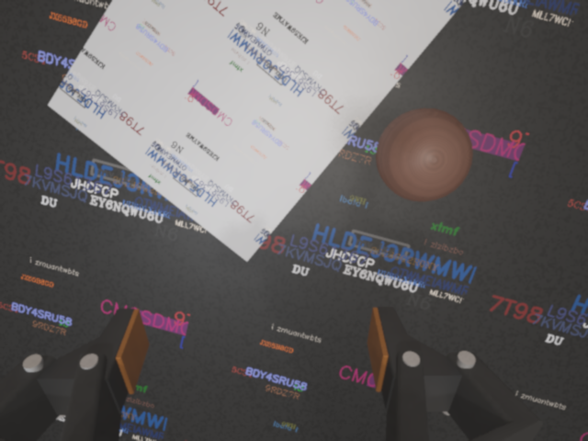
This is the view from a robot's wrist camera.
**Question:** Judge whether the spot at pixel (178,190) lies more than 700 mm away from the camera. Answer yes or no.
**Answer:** no

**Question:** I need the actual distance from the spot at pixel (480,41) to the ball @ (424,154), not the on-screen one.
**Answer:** approx. 114 mm

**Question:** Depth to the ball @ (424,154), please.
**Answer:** approx. 279 mm

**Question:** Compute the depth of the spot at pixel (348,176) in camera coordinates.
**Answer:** approx. 352 mm

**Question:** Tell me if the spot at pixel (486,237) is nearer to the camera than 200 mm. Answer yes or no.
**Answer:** no

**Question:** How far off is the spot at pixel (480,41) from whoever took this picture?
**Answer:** approx. 322 mm

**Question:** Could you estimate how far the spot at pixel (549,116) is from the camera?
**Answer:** approx. 330 mm

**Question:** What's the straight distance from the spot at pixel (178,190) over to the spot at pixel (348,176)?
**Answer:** approx. 143 mm

